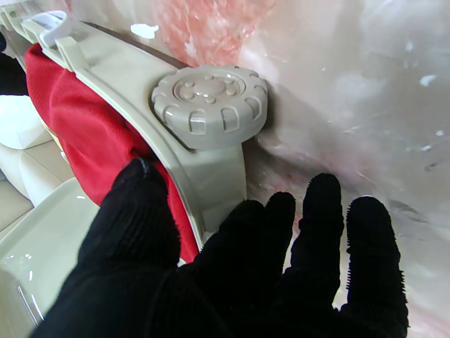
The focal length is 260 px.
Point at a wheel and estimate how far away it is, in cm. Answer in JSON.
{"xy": [209, 105], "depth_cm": 11.0}
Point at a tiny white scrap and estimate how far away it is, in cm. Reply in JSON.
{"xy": [143, 31], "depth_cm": 19.1}
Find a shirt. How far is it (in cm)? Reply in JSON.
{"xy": [87, 126], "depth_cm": 15.8}
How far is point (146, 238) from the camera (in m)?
0.067
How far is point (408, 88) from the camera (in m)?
0.092
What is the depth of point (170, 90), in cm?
11.8
